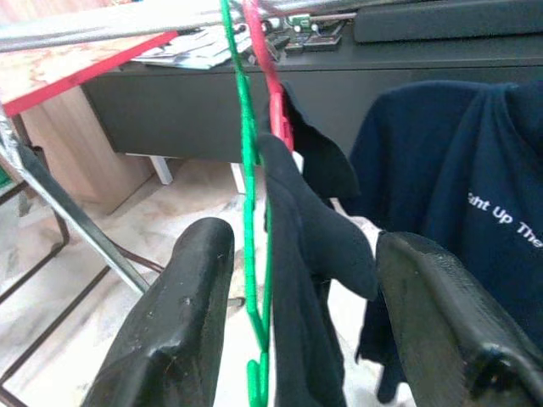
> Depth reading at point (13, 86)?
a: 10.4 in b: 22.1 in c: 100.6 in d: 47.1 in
b
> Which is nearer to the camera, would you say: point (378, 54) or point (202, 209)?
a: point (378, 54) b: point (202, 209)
a
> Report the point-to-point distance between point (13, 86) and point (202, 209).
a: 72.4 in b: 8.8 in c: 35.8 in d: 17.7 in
c
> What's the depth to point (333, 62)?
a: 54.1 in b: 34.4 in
b
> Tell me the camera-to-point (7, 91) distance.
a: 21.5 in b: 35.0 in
a
